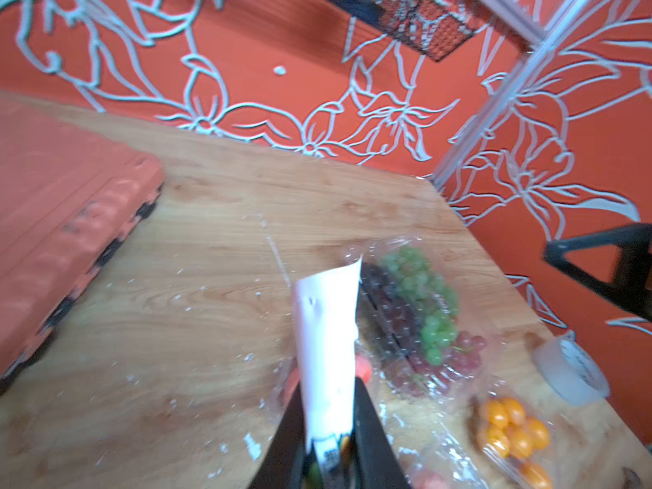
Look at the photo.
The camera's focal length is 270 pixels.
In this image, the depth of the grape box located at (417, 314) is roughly 34.6 centimeters.
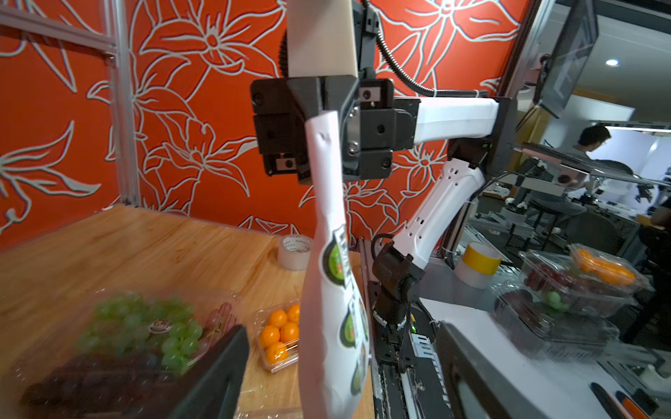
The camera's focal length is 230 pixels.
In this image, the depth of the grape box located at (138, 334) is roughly 28.6 centimeters.
